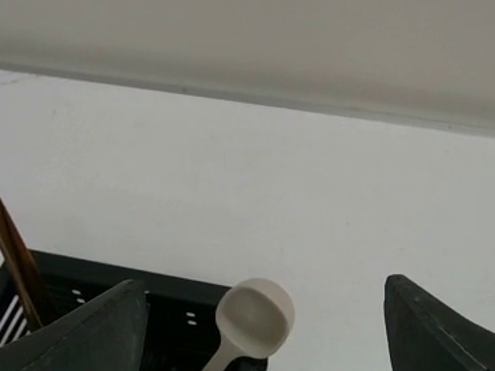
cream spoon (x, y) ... (251, 322)
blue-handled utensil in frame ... no
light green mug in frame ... no
